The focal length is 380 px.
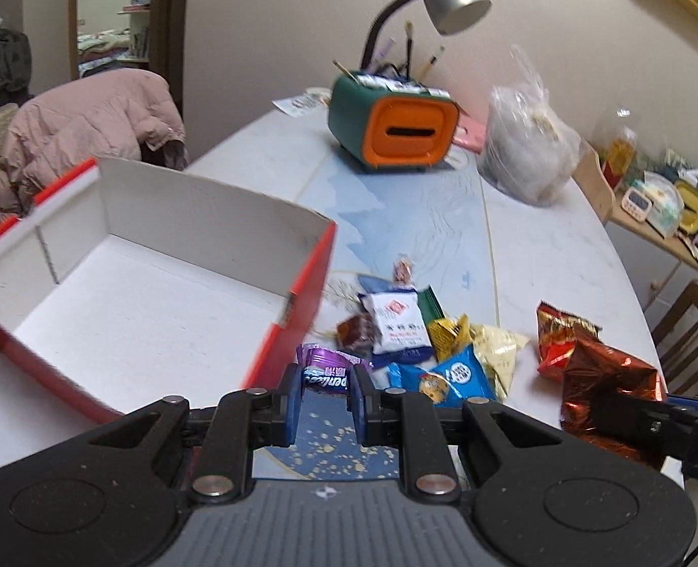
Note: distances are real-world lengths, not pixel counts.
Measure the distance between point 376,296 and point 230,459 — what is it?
0.30 metres

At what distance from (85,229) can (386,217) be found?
0.39 m

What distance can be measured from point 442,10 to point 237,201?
0.59 meters

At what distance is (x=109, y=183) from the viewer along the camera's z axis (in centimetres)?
34.4

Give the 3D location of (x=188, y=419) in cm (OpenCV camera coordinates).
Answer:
(-4.1, 3.5, 8.8)

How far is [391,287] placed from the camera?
0.42m

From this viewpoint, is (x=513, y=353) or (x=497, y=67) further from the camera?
(x=497, y=67)

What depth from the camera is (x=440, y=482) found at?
0.06 m

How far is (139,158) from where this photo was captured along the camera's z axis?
0.81 meters

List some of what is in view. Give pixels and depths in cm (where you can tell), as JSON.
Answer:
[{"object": "clear plastic bag", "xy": [526, 147]}, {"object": "cluttered white table", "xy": [558, 258], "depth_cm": 55.3}, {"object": "green-and-orange desk organiser", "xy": [394, 128], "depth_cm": 56.7}, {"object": "white sachet", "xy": [394, 322], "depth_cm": 35.4}, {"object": "yellow wrapper", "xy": [450, 335], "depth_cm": 34.6}, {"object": "small purple candy wrapper", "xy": [326, 368], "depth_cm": 14.3}]

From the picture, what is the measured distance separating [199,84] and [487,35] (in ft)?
2.96

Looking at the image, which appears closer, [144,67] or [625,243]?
[625,243]

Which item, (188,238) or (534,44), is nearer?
(188,238)

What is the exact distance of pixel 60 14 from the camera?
1092mm

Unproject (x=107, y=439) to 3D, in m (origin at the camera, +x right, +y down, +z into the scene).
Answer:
(-0.055, 0.036, 0.069)

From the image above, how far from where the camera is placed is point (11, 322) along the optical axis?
0.26m

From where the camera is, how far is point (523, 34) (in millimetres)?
768

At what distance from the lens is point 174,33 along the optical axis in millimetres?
1985
